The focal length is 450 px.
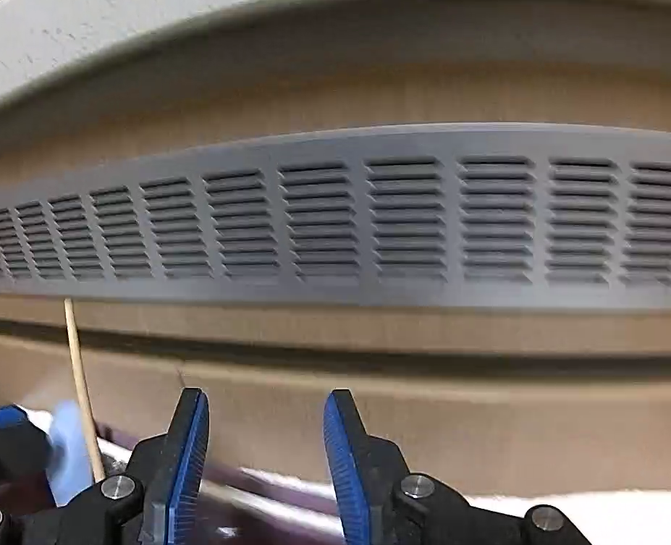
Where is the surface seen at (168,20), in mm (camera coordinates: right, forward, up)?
(-60, 142, 98)

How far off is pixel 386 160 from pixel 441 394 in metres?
0.123

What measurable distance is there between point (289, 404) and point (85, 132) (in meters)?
0.192

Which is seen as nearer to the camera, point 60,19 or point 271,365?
point 60,19

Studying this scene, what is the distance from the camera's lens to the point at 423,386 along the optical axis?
0.226 meters

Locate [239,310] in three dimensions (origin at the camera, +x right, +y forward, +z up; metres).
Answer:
(-0.049, 0.224, -0.020)

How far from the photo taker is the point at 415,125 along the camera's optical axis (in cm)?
16.6

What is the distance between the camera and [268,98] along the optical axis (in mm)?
174

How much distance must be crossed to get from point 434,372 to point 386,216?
0.093m

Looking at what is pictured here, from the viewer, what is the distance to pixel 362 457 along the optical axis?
0.091m

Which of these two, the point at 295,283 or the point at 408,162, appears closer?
the point at 408,162

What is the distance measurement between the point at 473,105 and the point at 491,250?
0.196 ft

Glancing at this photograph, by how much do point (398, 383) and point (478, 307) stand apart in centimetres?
6.5

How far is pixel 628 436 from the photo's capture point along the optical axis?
20.2 cm

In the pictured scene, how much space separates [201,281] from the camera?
22.2 centimetres

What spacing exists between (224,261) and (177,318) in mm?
52

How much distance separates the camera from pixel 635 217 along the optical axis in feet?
0.512

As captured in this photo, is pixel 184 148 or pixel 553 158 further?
pixel 184 148

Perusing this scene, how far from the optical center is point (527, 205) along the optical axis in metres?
0.168

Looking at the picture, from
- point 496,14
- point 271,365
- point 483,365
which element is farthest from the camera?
point 271,365

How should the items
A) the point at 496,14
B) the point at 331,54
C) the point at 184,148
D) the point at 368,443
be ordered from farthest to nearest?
the point at 184,148 > the point at 331,54 > the point at 496,14 > the point at 368,443

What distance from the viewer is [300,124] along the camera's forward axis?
0.176m

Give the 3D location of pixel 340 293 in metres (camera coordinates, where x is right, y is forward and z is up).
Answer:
(0.002, 0.206, -0.010)
